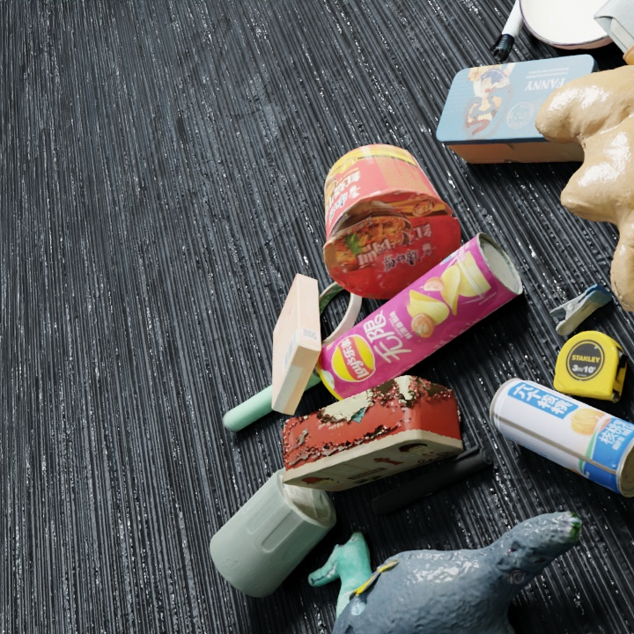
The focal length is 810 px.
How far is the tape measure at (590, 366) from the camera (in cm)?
67.5
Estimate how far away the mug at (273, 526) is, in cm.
82.7
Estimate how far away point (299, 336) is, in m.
0.852
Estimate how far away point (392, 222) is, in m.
0.775
